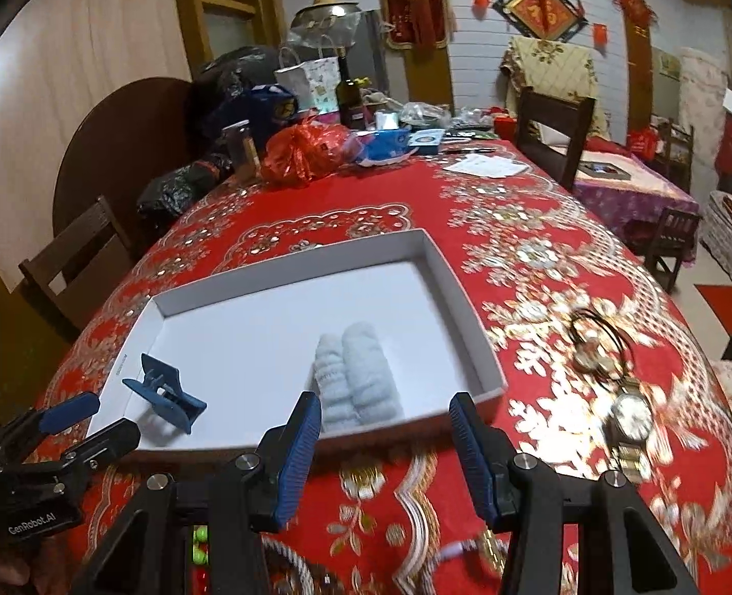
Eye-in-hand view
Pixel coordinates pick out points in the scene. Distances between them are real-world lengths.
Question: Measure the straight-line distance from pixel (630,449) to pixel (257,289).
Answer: Best guess: 37.4 cm.

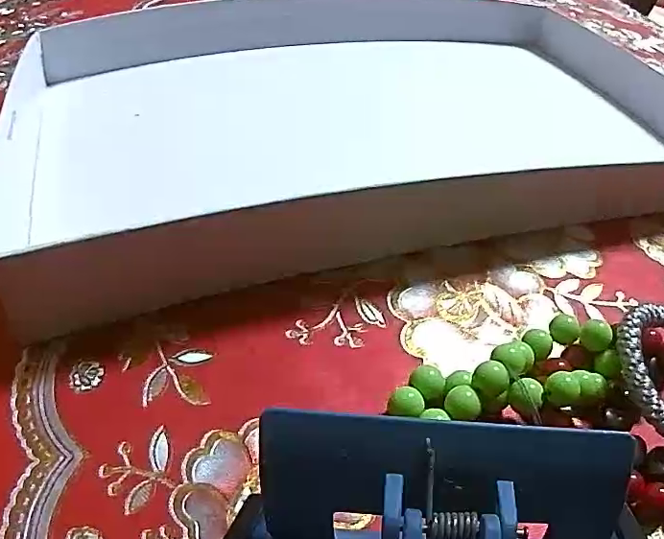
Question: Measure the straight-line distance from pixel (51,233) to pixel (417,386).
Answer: Best guess: 14.2 cm.

